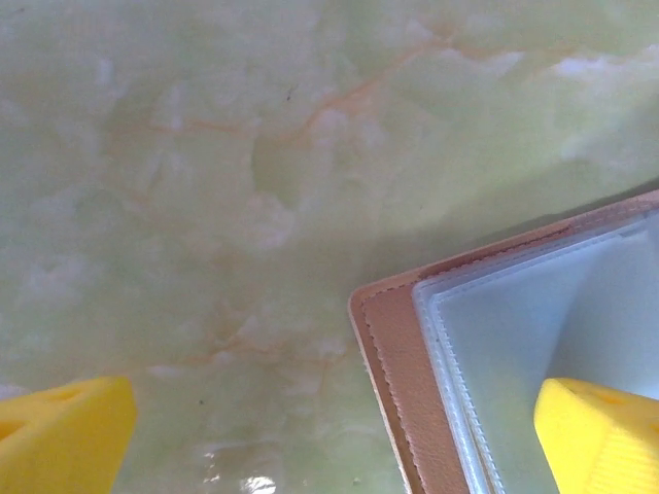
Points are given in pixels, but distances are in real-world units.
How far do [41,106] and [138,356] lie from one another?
0.069 meters

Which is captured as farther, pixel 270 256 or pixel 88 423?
pixel 270 256

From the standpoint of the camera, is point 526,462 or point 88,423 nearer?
point 88,423

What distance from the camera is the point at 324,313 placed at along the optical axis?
4.03 inches

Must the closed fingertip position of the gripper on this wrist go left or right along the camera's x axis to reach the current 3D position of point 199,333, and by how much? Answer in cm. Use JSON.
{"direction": "left", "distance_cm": 3.4}

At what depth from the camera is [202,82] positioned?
0.340 ft

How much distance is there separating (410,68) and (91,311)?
0.337ft

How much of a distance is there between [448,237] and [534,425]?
5.1 cm

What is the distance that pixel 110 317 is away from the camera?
102mm

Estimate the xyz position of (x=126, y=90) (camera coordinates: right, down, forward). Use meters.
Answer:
(-0.052, -0.040, 0.103)

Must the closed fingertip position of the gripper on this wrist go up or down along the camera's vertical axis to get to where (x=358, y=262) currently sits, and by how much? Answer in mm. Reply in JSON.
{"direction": "up", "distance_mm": 26}

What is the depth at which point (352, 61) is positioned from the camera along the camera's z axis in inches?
4.10

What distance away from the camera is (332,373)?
0.102 m

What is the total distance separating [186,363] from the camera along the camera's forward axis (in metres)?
0.102

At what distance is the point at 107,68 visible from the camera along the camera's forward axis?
103 millimetres

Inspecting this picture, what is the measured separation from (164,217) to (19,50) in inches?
2.25

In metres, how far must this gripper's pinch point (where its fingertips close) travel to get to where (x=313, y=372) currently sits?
0.009

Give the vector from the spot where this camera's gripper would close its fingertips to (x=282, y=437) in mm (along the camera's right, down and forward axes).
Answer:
(-13, 18, 6)

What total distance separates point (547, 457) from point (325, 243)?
7.1cm

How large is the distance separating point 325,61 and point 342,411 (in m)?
0.090

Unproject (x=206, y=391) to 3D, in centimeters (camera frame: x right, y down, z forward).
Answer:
(-3.1, 3.7, 10.2)

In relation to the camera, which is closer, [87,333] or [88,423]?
[88,423]

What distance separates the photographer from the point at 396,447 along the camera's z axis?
0.101m

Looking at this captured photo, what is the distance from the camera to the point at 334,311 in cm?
10.2

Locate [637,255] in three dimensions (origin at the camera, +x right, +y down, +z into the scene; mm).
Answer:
(78, 2, 101)
